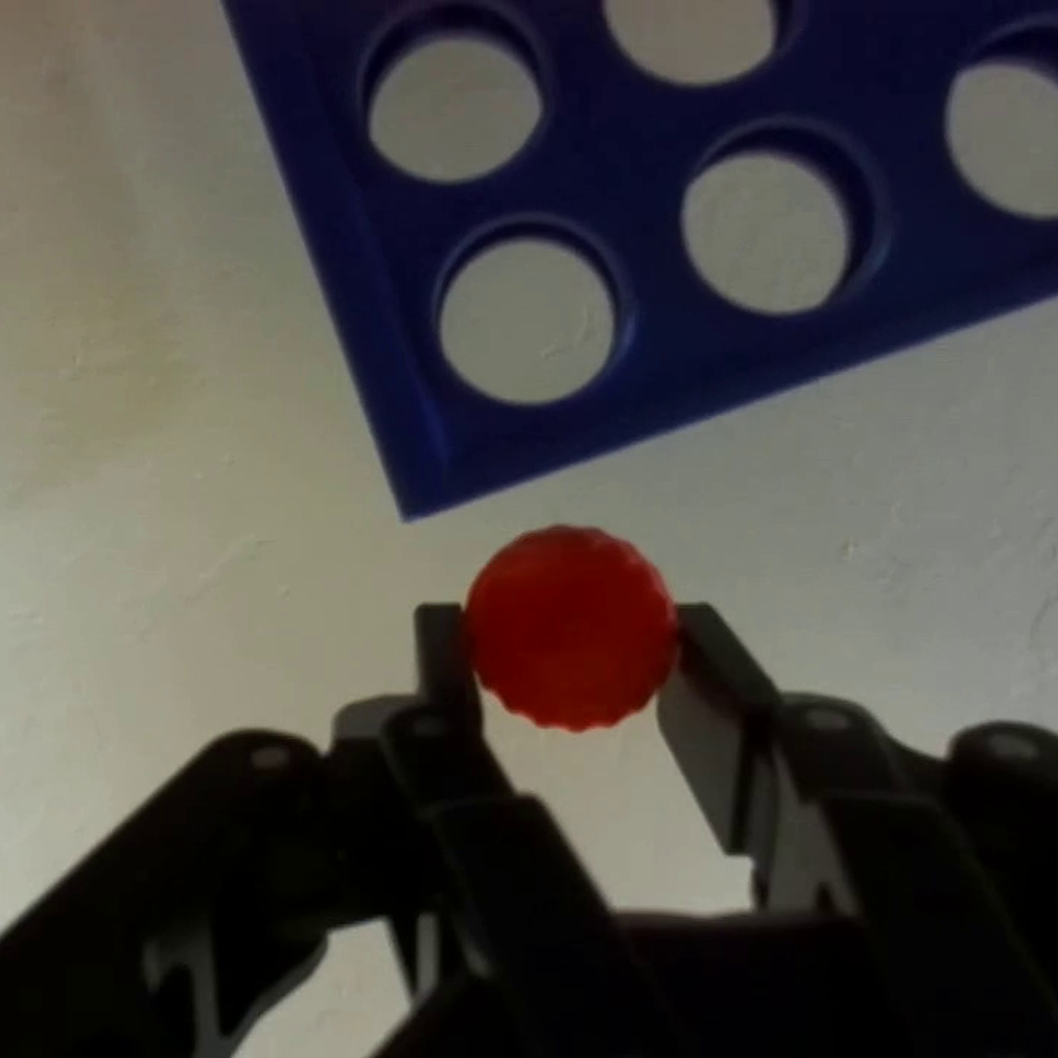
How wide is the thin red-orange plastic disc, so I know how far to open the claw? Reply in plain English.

The thin red-orange plastic disc is approximately 3.0 cm in width.

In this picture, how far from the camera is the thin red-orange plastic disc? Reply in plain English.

The scene depth at the thin red-orange plastic disc is 15.5 cm.

